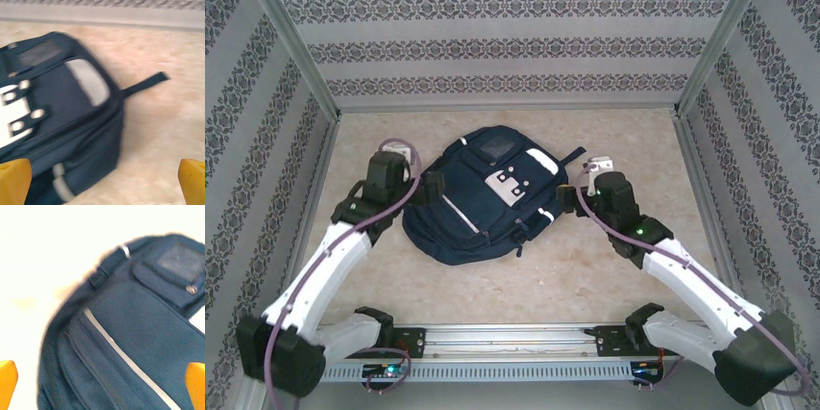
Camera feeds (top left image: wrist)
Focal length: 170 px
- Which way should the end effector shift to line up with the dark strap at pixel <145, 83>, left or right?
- right
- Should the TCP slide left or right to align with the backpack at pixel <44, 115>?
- left
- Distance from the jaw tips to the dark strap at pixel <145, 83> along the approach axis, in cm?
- about 28.1 cm
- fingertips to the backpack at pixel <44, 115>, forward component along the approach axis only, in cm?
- about 13.7 cm
